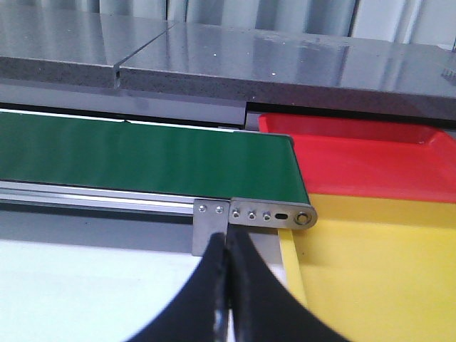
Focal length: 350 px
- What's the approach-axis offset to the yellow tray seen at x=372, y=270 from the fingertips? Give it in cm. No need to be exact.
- About 19 cm
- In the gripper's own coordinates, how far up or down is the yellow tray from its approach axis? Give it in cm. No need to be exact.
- Down: 15 cm
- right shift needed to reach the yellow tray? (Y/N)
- Y
